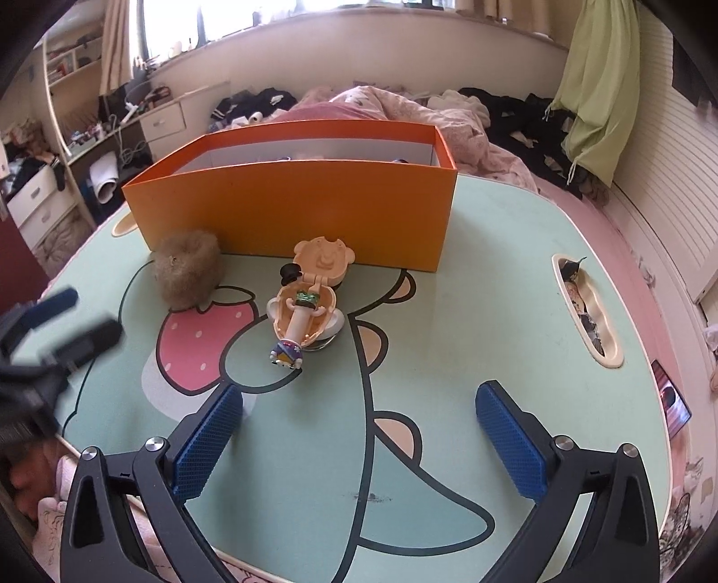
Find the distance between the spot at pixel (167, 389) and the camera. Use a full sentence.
Along the camera's viewing axis, the spot at pixel (167, 389) is 4.4 inches out.

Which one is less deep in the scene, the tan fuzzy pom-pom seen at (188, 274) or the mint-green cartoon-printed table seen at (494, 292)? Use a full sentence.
In the depth comparison of the tan fuzzy pom-pom seen at (188, 274) and the mint-green cartoon-printed table seen at (494, 292), the closer one is the tan fuzzy pom-pom.

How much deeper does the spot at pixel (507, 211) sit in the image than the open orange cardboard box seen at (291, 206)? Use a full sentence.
Along the optical axis, the spot at pixel (507, 211) lies beyond the open orange cardboard box seen at (291, 206) by 3.2 inches.

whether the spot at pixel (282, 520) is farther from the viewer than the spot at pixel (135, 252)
No

